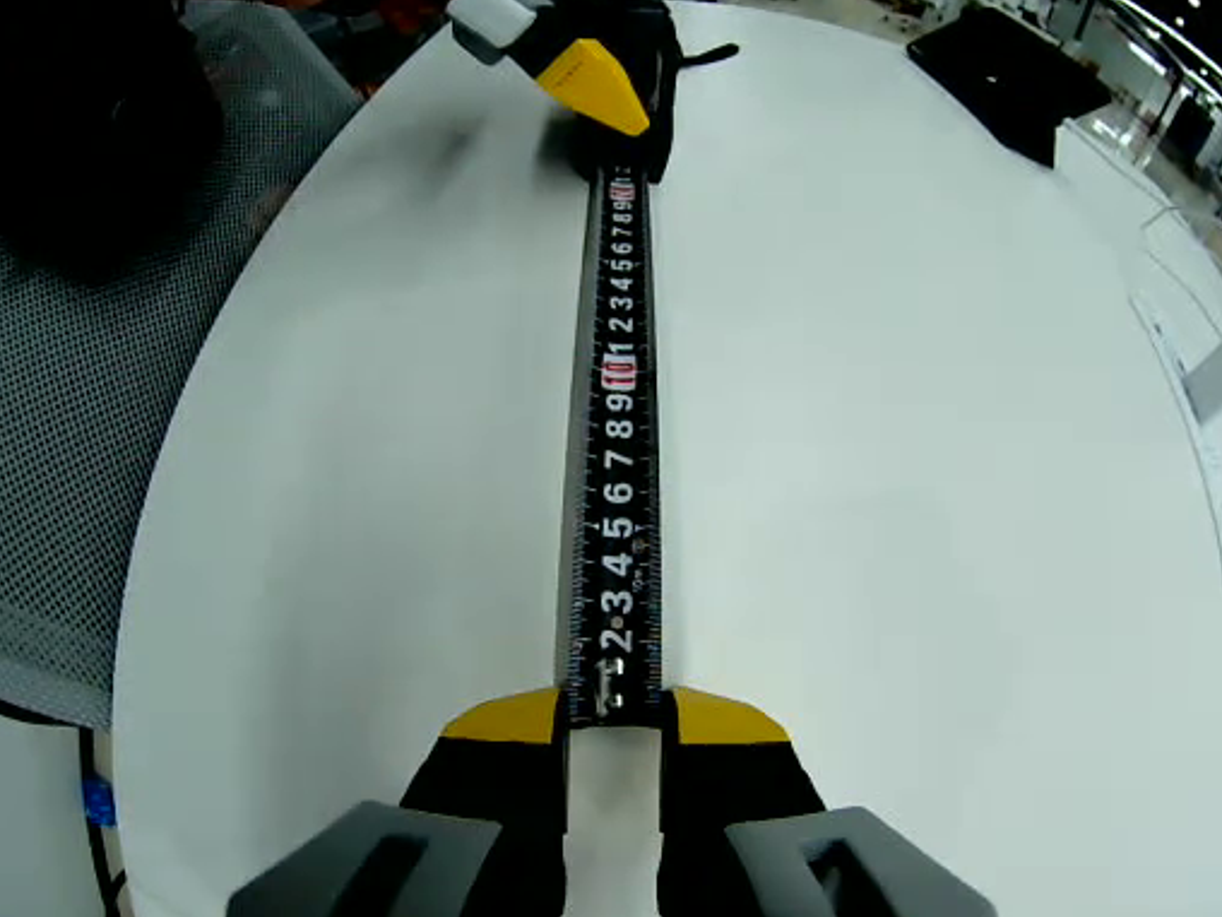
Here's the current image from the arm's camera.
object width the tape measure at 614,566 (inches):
0.8
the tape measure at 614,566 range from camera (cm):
12.4
